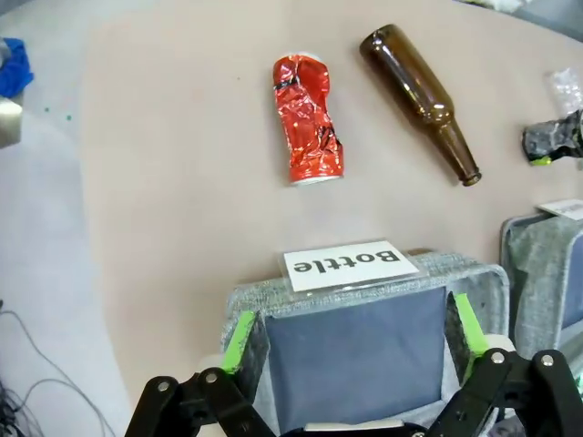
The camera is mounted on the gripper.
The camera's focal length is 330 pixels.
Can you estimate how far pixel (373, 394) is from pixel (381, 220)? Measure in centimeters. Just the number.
20.2
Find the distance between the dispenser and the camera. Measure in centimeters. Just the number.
no dispenser visible
